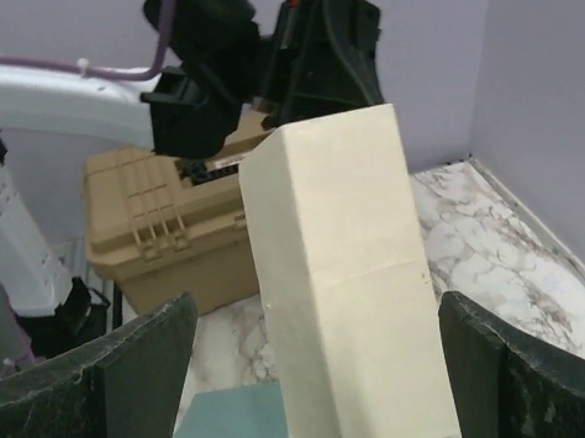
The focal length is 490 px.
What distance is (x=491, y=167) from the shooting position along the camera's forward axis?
0.965 meters

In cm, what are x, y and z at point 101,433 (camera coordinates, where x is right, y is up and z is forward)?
(-3.6, -4.0, 9.2)

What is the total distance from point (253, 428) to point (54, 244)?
1.840 feet

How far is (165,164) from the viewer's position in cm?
71.4

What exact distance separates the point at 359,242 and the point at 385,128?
0.069 meters

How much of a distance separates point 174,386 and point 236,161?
615 millimetres

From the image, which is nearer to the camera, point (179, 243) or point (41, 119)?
point (41, 119)

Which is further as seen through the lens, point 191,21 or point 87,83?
point 87,83

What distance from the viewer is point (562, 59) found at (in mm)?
706

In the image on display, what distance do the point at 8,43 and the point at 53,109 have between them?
0.382 meters

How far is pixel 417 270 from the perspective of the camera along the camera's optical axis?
0.893 ft

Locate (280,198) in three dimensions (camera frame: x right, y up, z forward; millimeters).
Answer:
(-7, 13, 297)

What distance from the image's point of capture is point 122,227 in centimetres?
62.5

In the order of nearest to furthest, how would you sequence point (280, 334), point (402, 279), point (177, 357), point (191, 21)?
point (177, 357) < point (402, 279) < point (280, 334) < point (191, 21)

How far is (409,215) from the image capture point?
0.276 m

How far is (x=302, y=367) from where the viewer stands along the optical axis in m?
0.294

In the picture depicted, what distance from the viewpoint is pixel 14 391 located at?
7.9cm

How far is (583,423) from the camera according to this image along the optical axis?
2.31 inches

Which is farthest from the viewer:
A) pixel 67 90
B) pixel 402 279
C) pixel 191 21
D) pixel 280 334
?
pixel 67 90

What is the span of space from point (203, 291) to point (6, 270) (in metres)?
0.253

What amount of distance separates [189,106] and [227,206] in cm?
25.1

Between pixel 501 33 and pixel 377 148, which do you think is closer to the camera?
pixel 377 148

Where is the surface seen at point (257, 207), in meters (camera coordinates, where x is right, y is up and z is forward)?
(-0.023, 0.007, 0.330)
